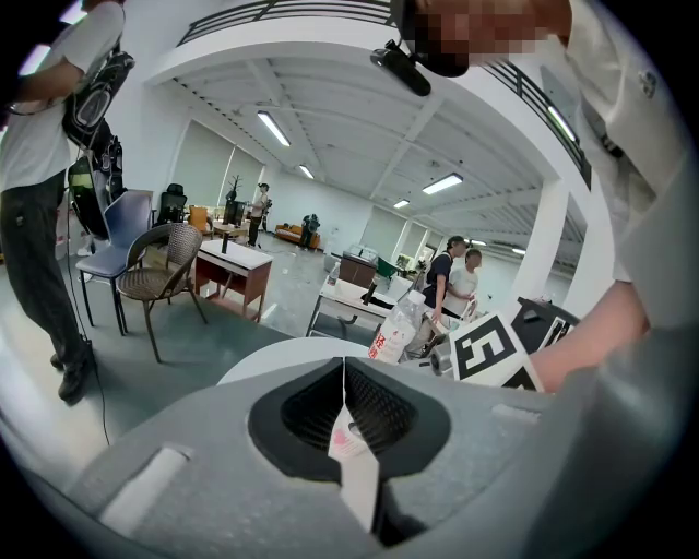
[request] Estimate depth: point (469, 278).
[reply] Around 2045 millimeters.
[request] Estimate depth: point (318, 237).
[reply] Around 5149 millimeters.
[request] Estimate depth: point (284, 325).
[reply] Around 1813 millimeters.
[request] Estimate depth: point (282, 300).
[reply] Around 2288 millimeters.
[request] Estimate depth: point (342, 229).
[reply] Around 5029 millimeters.
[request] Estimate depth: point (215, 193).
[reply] Around 3391 millimeters.
